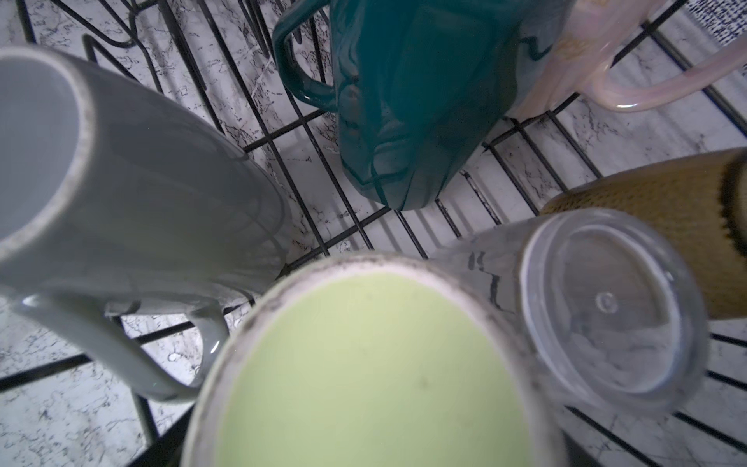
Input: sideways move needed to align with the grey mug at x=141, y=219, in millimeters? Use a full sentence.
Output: In the left-right direction, the grey mug at x=141, y=219 is displaced from the claw by 61 mm to the left.
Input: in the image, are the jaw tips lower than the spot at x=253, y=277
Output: Yes.
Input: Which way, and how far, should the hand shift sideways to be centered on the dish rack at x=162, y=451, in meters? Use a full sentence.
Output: The left-right offset of the dish rack at x=162, y=451 with respect to the end effector is 0.046 m to the left.
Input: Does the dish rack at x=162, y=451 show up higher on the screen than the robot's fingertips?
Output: No.
